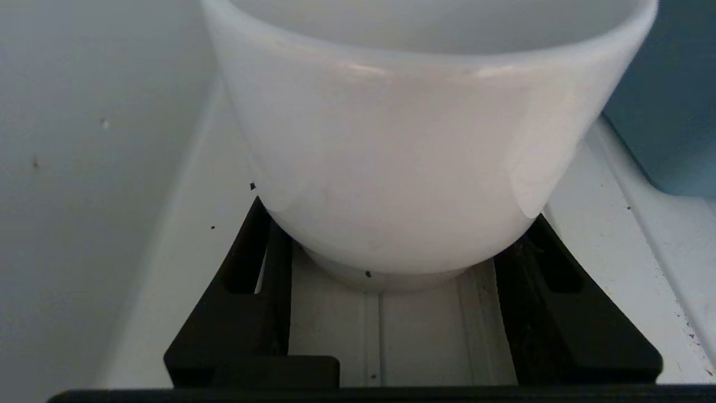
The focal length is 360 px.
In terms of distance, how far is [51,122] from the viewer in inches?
5.02

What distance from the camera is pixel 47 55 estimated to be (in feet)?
0.41

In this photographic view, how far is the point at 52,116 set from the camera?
128mm

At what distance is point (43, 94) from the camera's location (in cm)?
12.6

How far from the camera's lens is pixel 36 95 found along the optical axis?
0.404 feet
